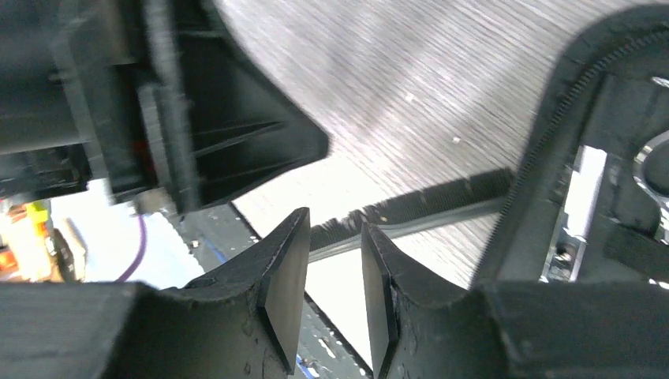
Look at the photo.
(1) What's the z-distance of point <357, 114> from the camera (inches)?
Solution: Roughly 8.3 inches.
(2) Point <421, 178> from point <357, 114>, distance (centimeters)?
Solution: Around 5.6 centimeters.
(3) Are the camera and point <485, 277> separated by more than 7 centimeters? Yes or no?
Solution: Yes
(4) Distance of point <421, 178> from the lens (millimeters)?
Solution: The depth is 194 millimeters.
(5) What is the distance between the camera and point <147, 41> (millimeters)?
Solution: That's 103 millimeters.
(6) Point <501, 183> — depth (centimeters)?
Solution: Somewhere near 16.9 centimeters.
